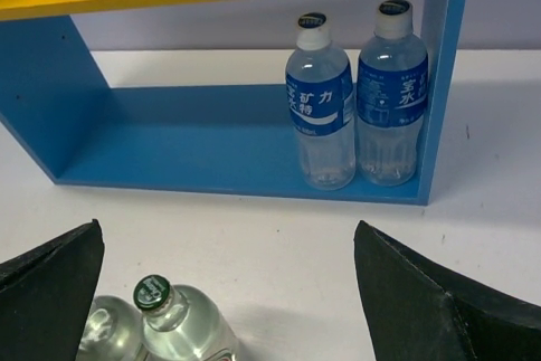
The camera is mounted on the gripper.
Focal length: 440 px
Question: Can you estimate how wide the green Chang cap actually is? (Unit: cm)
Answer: About 2.6 cm.

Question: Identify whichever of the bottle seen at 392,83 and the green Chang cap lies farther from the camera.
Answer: The bottle.

